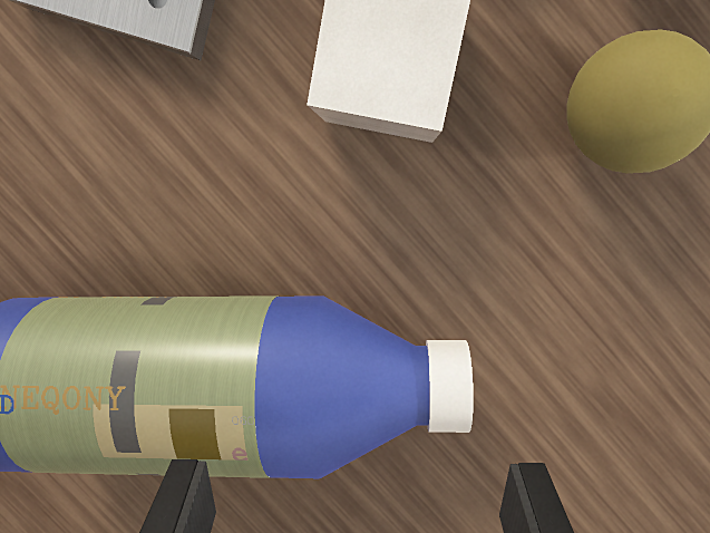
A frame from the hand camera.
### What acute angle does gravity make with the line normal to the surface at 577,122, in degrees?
approximately 80 deg

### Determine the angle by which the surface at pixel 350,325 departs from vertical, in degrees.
approximately 16 deg

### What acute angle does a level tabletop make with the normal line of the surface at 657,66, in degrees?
approximately 67 deg

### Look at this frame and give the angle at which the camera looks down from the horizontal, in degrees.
approximately 80 deg

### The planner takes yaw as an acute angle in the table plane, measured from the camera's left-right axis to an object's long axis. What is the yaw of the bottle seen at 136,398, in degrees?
approximately 1 deg

